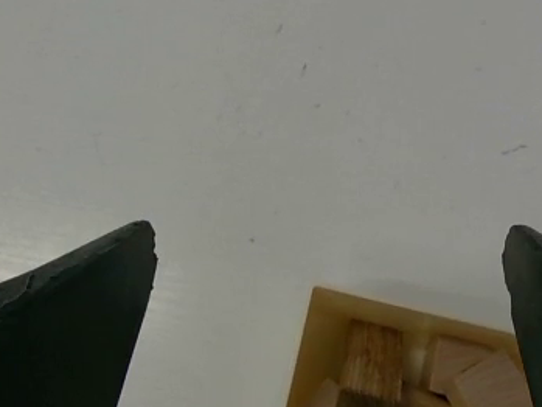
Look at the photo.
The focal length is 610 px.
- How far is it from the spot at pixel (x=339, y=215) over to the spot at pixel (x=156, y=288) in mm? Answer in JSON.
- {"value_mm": 114}
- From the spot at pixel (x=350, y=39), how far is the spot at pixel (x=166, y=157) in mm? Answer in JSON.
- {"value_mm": 145}
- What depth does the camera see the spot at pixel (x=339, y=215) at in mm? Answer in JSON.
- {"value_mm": 370}
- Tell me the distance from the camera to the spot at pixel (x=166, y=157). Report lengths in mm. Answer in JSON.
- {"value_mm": 386}
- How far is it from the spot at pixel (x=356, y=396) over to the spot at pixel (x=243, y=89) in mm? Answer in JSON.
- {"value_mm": 207}
